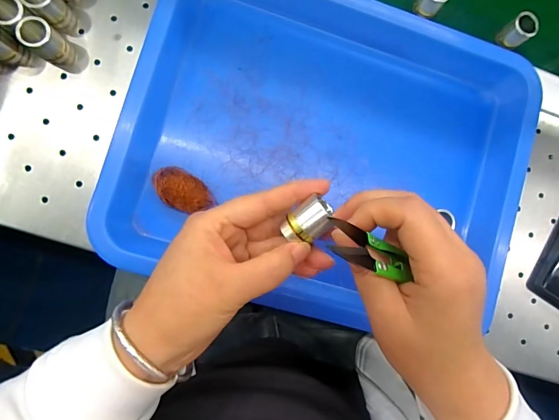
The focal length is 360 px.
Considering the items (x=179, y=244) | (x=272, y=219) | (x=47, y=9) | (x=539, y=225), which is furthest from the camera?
(x=539, y=225)

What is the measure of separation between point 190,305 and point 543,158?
0.35 meters

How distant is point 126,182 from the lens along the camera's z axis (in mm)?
284

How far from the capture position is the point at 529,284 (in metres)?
0.33

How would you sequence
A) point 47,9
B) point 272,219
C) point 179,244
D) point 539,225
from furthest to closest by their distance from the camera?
point 539,225 > point 47,9 > point 272,219 > point 179,244

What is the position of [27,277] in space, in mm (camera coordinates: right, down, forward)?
(-619, 164, 945)

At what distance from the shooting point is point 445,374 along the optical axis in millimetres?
180

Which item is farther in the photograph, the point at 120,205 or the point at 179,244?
the point at 120,205

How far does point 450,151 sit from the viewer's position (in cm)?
31.9

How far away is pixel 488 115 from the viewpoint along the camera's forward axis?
31.9 centimetres

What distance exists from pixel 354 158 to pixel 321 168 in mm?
33

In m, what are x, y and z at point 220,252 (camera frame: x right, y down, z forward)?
(-0.033, 0.024, 0.209)

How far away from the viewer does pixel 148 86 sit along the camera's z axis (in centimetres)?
28.1

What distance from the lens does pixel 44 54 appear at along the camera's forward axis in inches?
11.30

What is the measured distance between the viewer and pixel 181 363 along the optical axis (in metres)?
0.22

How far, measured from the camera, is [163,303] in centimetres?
19.5

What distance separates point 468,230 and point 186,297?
0.819 feet

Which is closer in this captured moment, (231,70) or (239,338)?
(231,70)

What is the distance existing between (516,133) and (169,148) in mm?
296

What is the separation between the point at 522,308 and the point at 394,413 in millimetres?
166

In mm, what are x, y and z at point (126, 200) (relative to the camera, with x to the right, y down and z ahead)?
(-117, -8, 288)

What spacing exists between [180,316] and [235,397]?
128 millimetres
